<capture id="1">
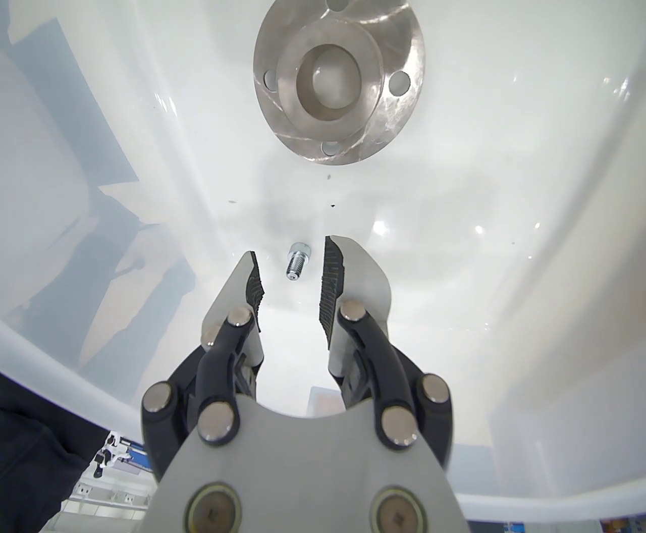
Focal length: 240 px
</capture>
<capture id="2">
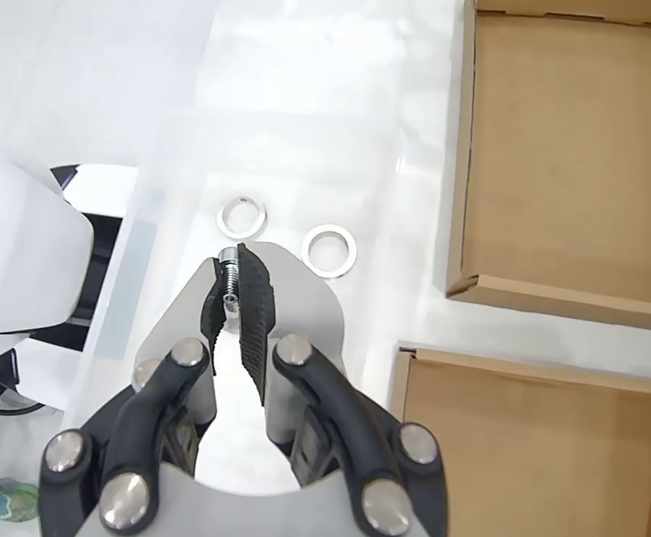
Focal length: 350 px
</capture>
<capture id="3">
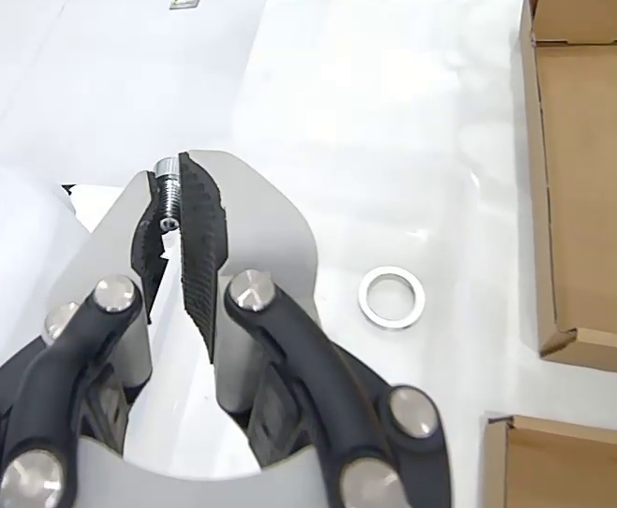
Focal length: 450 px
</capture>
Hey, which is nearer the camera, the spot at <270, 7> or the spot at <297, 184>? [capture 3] The spot at <297, 184>
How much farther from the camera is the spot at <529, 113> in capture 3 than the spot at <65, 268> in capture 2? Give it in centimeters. 6.4 cm
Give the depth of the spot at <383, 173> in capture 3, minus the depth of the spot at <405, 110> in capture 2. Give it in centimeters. 7.8 cm
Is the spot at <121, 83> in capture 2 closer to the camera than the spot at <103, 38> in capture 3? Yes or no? Yes
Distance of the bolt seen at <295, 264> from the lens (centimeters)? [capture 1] 13.3 cm
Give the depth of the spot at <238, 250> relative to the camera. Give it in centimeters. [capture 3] 9.7 cm
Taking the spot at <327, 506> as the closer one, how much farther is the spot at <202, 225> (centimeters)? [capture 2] 28.1 cm
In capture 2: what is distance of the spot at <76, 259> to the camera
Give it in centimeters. 35.9 cm
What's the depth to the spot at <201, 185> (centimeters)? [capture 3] 11.1 cm
